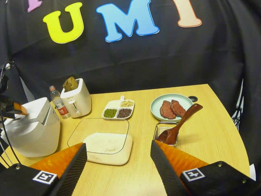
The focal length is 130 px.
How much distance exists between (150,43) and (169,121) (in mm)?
529

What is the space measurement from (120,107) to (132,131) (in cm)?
19.3

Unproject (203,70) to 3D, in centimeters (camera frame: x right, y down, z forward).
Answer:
(50.3, -20.2, 75.9)

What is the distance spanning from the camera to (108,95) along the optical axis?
2.729 ft

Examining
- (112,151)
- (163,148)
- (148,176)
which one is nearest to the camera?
(163,148)

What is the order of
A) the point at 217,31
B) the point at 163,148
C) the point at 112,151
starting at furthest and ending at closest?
the point at 217,31 → the point at 112,151 → the point at 163,148

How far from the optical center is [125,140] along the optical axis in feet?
1.31

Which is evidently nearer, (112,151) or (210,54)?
(112,151)

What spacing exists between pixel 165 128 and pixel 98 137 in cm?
27.7

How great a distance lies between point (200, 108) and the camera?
1.076 feet

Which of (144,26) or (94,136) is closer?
(94,136)

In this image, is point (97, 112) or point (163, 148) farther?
point (97, 112)

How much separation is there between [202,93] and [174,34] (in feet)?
1.41

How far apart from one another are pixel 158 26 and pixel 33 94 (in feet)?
3.96

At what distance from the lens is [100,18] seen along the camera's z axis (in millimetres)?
650

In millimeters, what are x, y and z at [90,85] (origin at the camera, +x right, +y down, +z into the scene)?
(-292, -103, 922)

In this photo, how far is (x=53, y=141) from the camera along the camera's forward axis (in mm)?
445

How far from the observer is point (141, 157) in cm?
40.1

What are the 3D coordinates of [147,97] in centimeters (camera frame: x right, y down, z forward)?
(9.7, -0.4, 72.8)

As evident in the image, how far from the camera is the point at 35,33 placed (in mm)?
682

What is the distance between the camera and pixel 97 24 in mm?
672

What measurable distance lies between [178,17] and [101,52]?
0.57m

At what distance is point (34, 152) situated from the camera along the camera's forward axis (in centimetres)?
36.8
